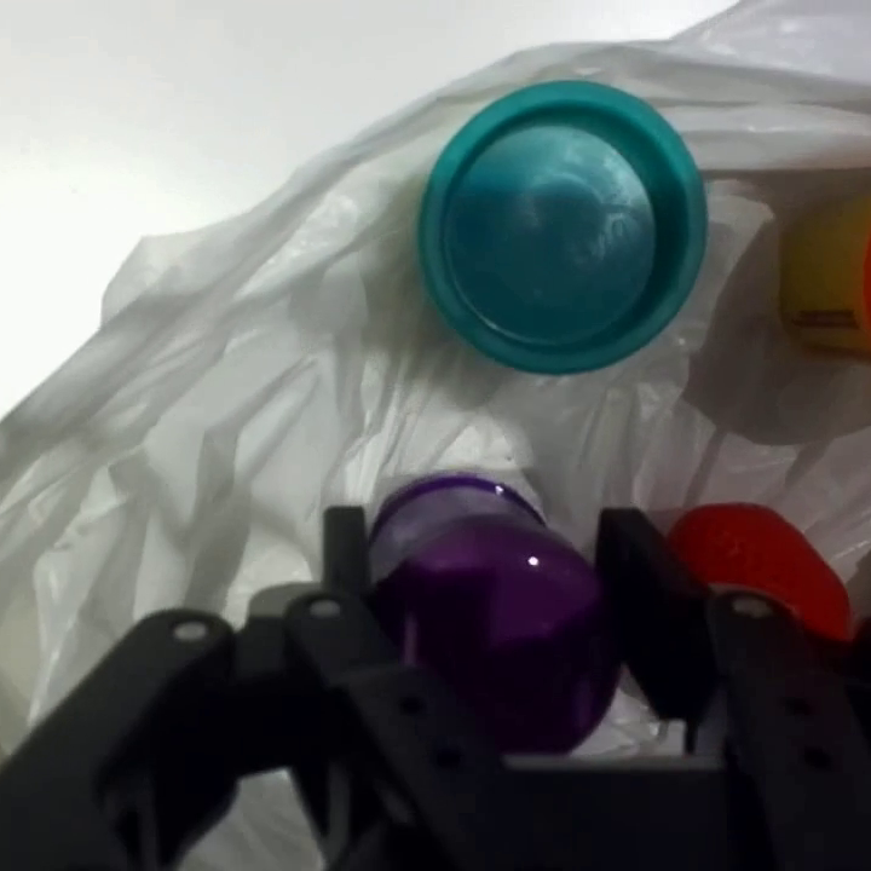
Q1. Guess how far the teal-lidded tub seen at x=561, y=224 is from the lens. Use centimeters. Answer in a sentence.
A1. The range from the camera to the teal-lidded tub seen at x=561, y=224 is 16.1 cm.

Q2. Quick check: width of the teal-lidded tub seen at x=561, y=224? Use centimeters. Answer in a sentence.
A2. The teal-lidded tub seen at x=561, y=224 is roughly 5.1 cm across.

